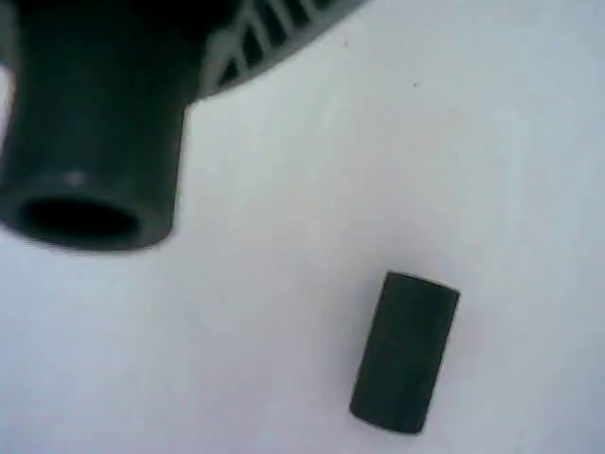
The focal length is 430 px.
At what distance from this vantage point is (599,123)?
224mm

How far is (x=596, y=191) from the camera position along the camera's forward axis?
0.726 ft

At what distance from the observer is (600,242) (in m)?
0.219

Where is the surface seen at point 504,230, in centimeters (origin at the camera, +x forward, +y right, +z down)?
(22.3, 10.7, 0.5)

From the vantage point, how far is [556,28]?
0.755 ft

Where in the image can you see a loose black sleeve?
(406, 353)

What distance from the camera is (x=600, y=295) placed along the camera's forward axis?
0.709ft

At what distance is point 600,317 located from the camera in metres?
0.215

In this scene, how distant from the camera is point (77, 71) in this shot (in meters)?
0.049

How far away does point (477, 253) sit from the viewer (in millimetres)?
224

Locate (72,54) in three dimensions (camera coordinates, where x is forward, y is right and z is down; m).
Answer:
(0.049, -0.026, -0.019)
